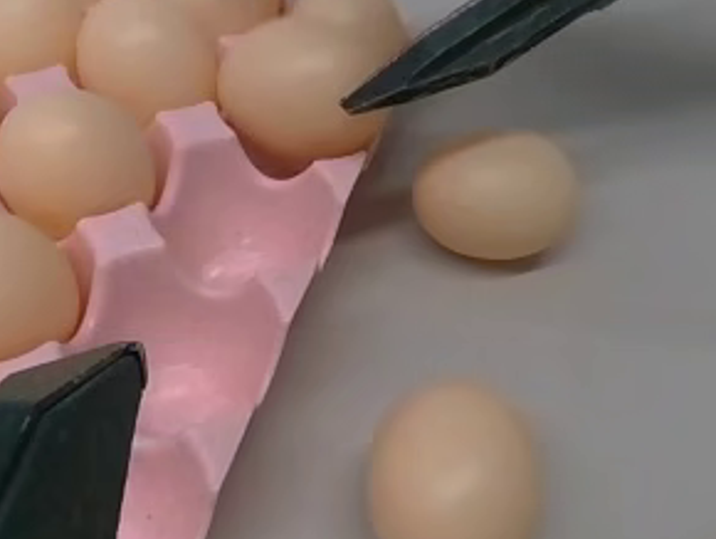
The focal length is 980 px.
[request] How much farther off is the point at column 240, row 226 than the point at column 472, row 498?
[reply] about 6.9 cm
[request] How much farther off is the point at column 396, row 347 than the point at column 277, row 312?
[reply] about 4.0 cm
[request] How much farther off is the point at column 58, row 201 than the point at column 416, row 483?
[reply] about 3.8 cm
